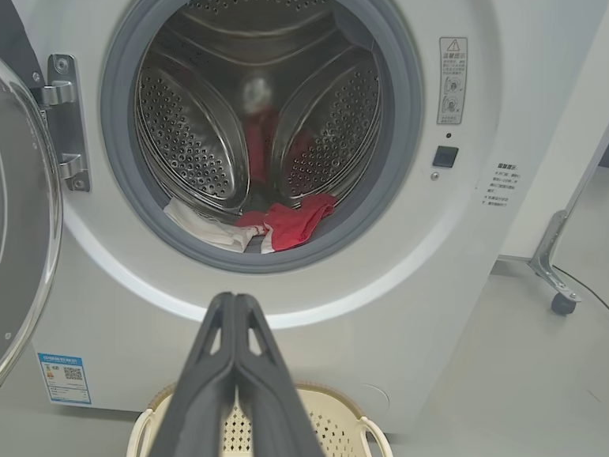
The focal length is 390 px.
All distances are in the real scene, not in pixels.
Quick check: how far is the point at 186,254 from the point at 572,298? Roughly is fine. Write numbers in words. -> One hundred six centimetres.
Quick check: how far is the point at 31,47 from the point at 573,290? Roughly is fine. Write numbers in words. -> One hundred forty-one centimetres.
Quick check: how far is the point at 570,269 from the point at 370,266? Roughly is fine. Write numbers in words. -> One hundred thirteen centimetres.
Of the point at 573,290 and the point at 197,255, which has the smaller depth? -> The point at 197,255.
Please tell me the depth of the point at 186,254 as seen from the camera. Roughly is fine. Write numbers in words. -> Forty-two centimetres.
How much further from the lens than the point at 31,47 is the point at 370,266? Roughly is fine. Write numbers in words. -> Sixteen centimetres.
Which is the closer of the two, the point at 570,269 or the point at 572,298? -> The point at 572,298.
